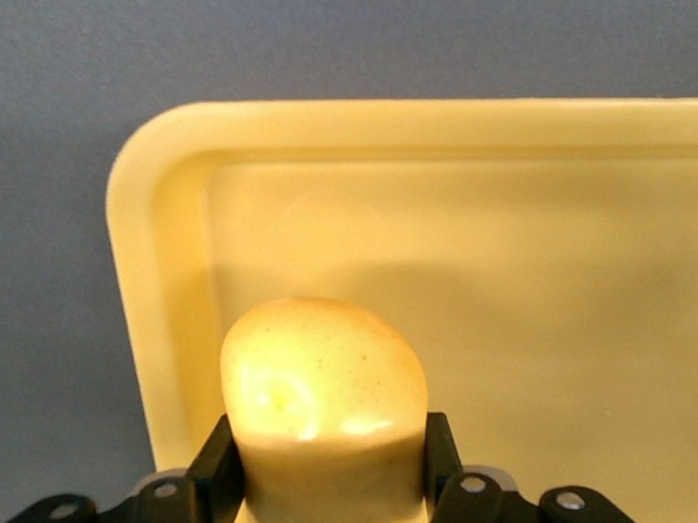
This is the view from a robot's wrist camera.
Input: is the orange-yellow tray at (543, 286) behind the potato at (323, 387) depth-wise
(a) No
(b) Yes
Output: b
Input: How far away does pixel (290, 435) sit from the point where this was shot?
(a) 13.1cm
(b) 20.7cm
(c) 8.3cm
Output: a
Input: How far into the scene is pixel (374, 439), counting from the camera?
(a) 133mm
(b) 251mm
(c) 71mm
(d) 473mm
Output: a
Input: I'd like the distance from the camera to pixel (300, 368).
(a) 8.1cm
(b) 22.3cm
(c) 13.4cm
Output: c
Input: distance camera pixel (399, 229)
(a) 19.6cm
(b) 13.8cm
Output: a
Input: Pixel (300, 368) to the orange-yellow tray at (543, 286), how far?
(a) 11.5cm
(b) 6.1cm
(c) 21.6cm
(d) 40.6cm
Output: a
